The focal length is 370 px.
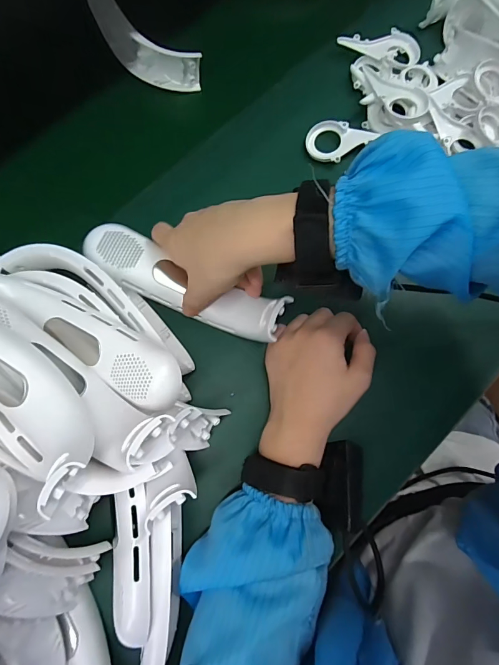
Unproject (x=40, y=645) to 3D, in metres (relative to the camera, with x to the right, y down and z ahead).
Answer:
(-0.155, 0.231, 0.274)

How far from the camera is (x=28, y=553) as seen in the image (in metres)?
0.276

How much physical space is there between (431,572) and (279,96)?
1.564 ft

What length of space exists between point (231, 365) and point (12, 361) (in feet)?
0.577

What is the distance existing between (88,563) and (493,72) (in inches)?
23.61

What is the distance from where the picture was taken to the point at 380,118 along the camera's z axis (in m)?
0.411

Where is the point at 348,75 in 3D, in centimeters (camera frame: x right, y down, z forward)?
(11.3, -29.4, 42.4)

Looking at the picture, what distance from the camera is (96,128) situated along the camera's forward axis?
49.7 centimetres

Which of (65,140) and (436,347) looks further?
(65,140)

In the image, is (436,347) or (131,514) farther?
(436,347)

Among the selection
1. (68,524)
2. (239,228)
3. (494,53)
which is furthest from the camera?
(494,53)

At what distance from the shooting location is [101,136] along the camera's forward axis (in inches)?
19.79

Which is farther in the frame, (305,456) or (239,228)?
(305,456)

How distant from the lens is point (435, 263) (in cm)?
21.7

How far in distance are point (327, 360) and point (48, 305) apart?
0.236 m

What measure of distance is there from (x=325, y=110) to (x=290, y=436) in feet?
1.166

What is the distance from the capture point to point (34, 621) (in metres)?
0.279

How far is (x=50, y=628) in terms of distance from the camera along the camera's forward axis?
0.284 meters

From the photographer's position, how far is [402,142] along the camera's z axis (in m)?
0.213

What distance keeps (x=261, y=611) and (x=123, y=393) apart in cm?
18.2

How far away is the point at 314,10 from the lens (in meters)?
0.501

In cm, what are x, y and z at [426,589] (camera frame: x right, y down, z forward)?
(12.8, 18.5, 26.8)

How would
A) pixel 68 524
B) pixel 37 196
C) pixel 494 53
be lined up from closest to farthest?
pixel 68 524 < pixel 494 53 < pixel 37 196
